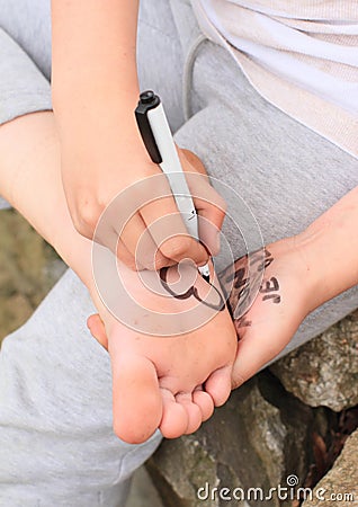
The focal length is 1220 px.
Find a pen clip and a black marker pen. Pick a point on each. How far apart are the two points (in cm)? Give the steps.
Pen clip: pixel (145, 124), depth ≈ 76.7 cm
Black marker pen: pixel (167, 160), depth ≈ 81.0 cm
Offset across the image ≈ 2.3 cm
Depth offset = 81.0 - 76.7 = 4.3 cm
Distance = sqrt(offset across the image^2 + depth offset^2) = sqrt(2.3^2 + 4.3^2) = 4.9 cm
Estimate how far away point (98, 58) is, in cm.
89.0
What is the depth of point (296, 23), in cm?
93.1
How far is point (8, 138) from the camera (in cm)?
99.5
